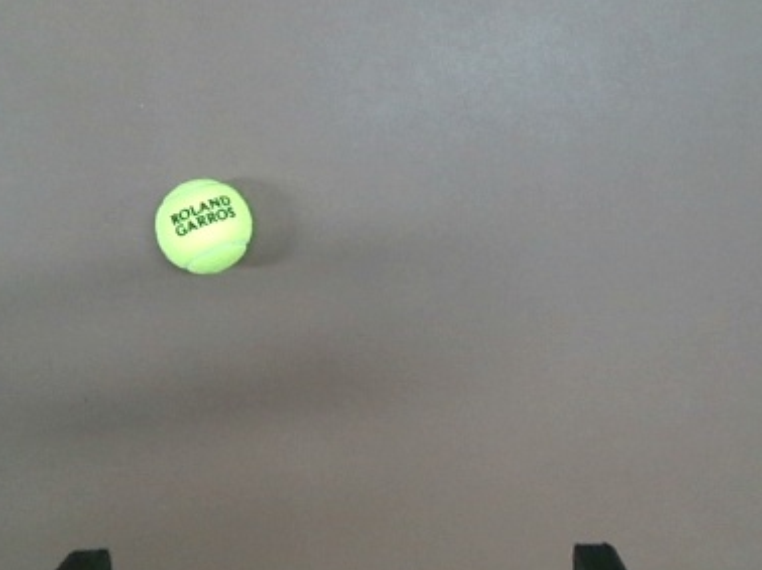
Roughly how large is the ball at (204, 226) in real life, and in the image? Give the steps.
Actual size ~ 6.5 cm
Opposite edges: (156, 226), (250, 226)
Size in pixels = 250 - 156 = 94 px
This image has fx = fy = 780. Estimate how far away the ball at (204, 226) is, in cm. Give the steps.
Depth = focal length * actual size / size in pixels = 780 * 6.5 / 94 = 53.9 cm
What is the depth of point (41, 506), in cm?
63.3
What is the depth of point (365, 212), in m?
0.596
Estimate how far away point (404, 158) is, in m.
0.589
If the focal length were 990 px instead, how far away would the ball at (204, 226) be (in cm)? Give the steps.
Depth = focal length * actual size / size in pixels = 990 * 6.5 / 94 = 68.5 cm
